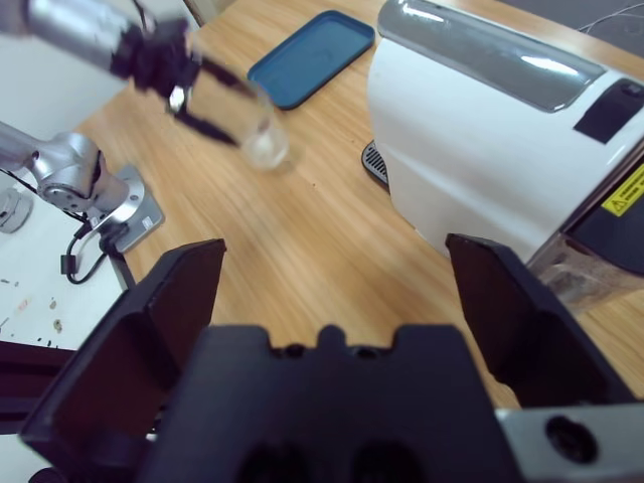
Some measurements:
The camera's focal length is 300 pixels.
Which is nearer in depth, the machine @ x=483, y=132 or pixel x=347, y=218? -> machine @ x=483, y=132
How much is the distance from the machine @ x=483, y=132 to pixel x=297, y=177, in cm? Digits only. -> 33.0
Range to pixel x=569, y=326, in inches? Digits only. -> 2.6
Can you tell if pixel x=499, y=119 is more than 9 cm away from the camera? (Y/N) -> Y.
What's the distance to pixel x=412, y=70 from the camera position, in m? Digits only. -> 0.223
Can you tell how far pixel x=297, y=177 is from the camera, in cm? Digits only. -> 48.6
